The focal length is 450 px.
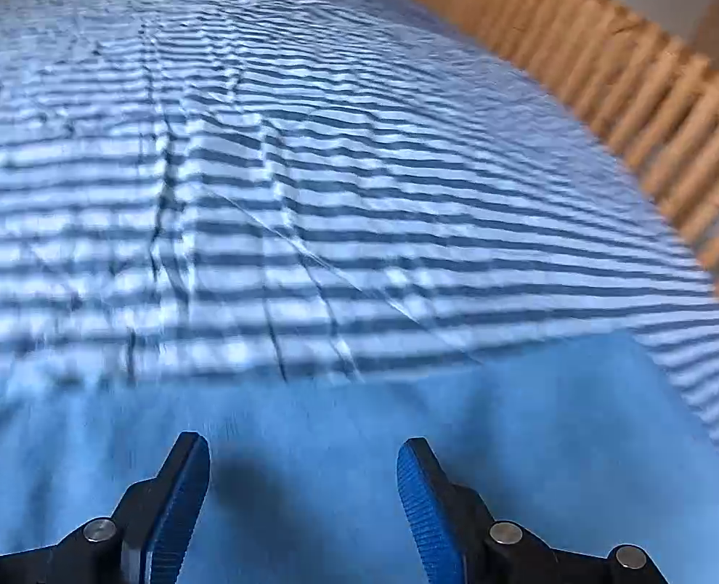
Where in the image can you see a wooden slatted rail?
[664, 86]

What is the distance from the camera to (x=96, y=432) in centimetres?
14.2

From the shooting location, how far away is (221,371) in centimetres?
18.3

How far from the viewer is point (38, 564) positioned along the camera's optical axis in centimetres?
6.1

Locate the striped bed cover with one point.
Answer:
(227, 158)

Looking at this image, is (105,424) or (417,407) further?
(417,407)

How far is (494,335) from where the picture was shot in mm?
255

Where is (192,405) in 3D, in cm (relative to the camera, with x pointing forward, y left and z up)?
(16.5, 6.6, -4.5)

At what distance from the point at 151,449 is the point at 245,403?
0.04 meters

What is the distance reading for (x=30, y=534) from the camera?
106 millimetres

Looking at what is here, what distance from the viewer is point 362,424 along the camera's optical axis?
0.18 meters

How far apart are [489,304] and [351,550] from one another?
174 mm

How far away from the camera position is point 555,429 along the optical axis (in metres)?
0.22

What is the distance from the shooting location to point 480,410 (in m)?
0.21

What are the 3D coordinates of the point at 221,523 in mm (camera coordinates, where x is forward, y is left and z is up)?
(138, 47, -82)

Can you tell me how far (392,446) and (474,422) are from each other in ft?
0.15

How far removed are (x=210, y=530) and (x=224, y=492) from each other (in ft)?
0.05
